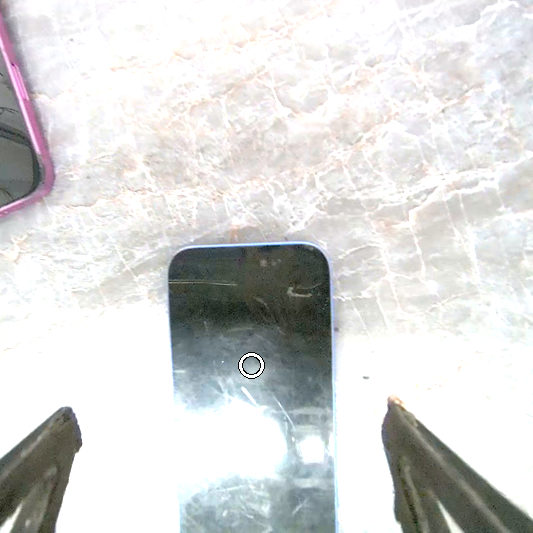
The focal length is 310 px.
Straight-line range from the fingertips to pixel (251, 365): 4.2 cm.
